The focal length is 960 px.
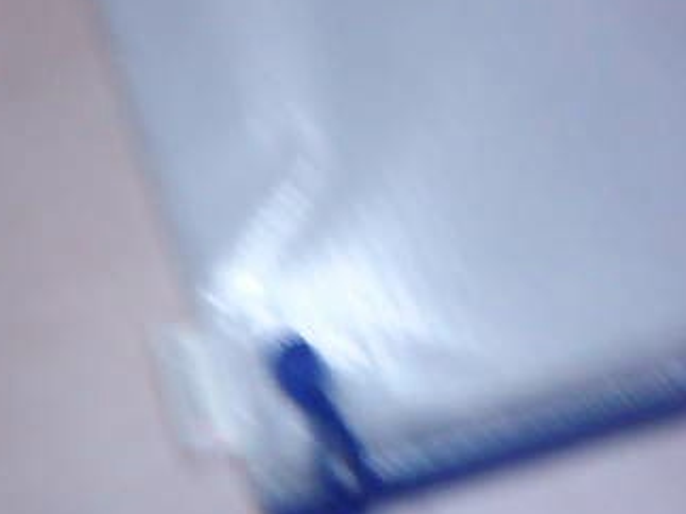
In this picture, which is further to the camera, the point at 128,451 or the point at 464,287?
the point at 464,287

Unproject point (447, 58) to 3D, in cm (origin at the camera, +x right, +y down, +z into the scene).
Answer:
(3.5, -6.7, 34.6)

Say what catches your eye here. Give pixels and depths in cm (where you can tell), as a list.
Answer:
- blue pull cord (302, 374)
- small white tag (202, 398): 28.4 cm

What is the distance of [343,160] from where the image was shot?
0.325m

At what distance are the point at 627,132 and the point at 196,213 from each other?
0.143 metres

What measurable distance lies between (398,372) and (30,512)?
11.6cm

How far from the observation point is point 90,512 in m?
0.266

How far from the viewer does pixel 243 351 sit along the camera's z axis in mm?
292

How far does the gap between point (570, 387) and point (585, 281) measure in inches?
1.41

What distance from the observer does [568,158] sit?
32.8 centimetres

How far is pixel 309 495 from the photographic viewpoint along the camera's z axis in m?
0.271

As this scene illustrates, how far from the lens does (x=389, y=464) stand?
0.277 m

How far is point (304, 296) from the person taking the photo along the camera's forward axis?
0.989 ft

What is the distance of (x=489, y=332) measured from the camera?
0.298 m

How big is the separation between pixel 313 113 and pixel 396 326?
82 mm

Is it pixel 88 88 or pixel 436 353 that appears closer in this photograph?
pixel 436 353

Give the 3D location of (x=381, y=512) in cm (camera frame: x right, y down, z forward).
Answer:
(1.1, 7.2, 27.0)

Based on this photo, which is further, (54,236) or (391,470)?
(54,236)
